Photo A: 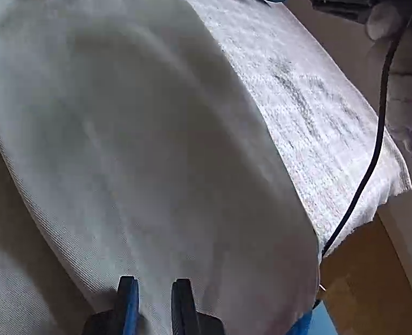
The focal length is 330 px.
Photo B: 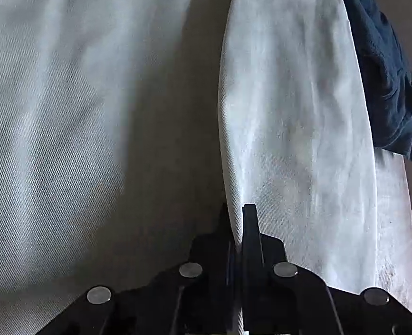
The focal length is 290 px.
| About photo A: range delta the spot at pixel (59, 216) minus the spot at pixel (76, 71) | -2.1 inches |
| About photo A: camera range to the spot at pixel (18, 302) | 4.9 inches |
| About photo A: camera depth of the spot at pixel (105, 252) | 6.0 inches |
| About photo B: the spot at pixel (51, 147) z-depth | 3.6 inches |
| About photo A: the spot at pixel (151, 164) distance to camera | 7.6 inches |
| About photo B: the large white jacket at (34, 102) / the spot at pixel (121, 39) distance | 2.0 inches |
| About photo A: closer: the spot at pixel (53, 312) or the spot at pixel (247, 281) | the spot at pixel (53, 312) |
